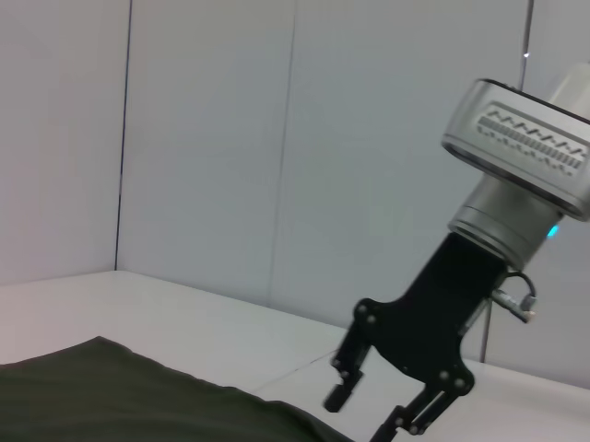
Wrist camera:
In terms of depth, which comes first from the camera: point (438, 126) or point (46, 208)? point (438, 126)
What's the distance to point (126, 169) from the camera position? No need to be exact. 1139 mm.
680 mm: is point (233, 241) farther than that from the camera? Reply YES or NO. YES
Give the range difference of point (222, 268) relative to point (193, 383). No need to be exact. Point (222, 268) is farther by 412 mm.
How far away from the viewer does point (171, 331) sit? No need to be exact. Roughly 794 mm.
